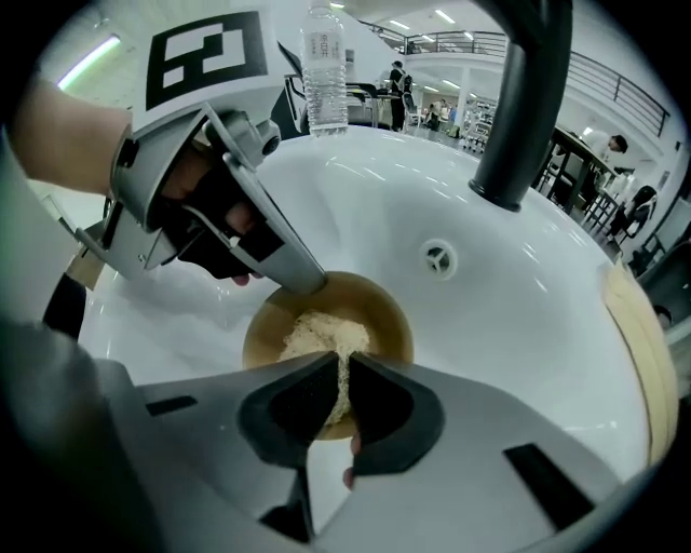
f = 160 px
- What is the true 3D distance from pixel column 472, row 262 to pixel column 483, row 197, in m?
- approx. 0.049 metres
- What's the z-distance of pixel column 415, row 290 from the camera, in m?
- approx. 0.119 metres
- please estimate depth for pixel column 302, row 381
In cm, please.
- approx. 6.9 centimetres
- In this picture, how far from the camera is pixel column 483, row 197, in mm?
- approx. 85 millimetres
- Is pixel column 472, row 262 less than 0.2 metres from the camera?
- yes
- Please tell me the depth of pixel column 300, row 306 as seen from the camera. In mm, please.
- approx. 129 millimetres
